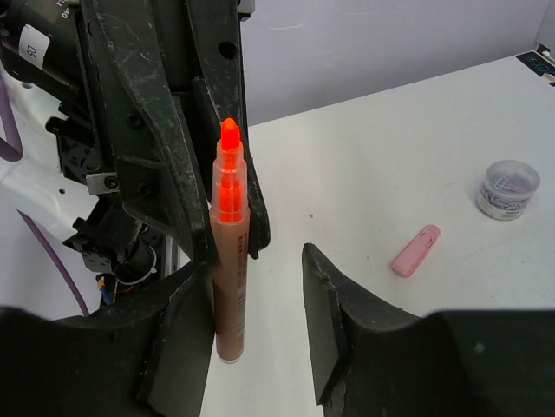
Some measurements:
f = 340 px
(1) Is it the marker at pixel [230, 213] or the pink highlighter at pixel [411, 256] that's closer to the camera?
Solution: the marker
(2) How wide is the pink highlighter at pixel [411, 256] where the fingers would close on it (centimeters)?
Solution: 2.5 cm
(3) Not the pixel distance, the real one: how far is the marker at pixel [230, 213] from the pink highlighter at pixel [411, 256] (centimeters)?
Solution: 38.8 cm
